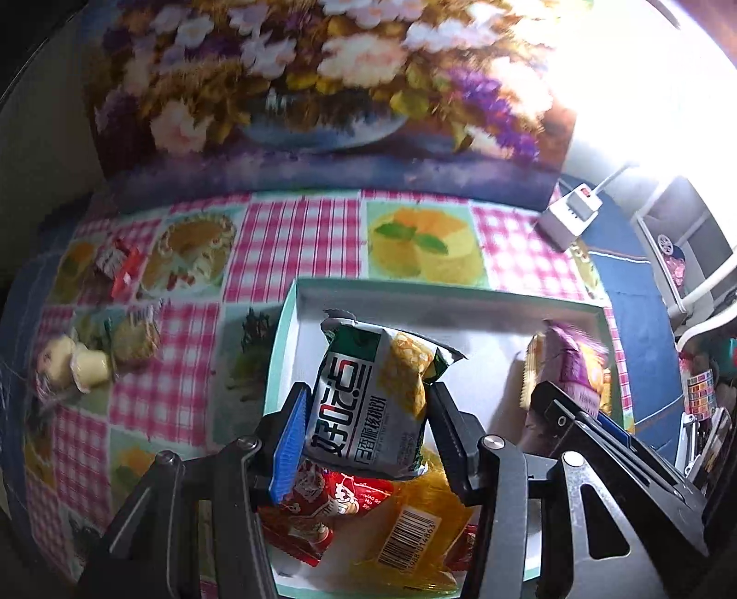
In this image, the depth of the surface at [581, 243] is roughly 281 mm.
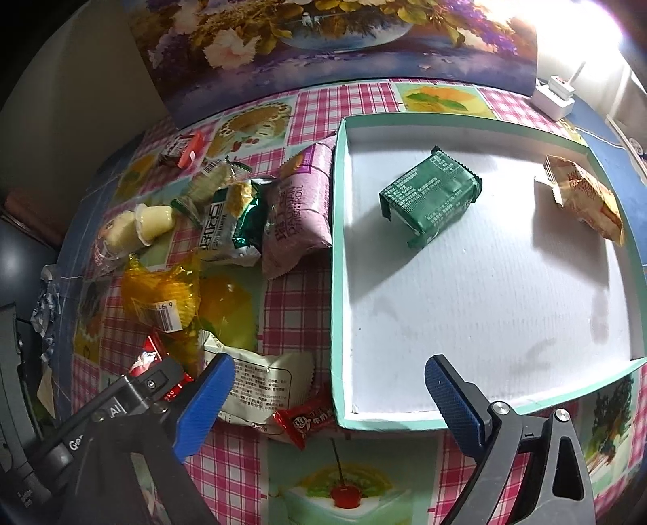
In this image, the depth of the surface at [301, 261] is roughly 179 mm.
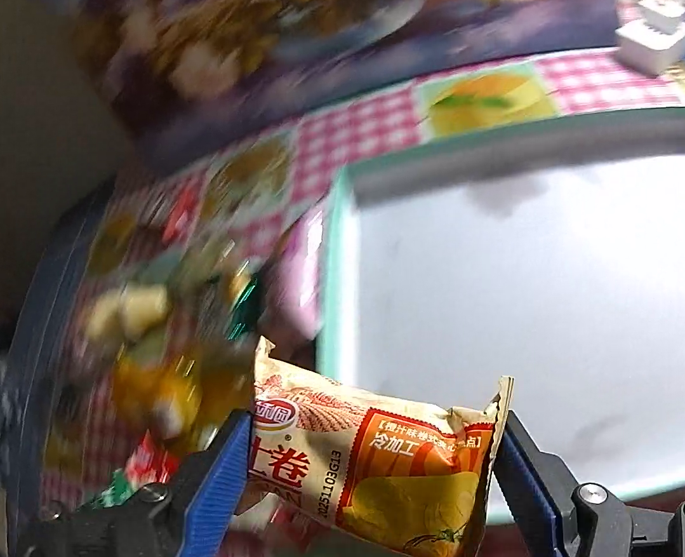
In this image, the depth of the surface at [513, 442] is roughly 87 mm.
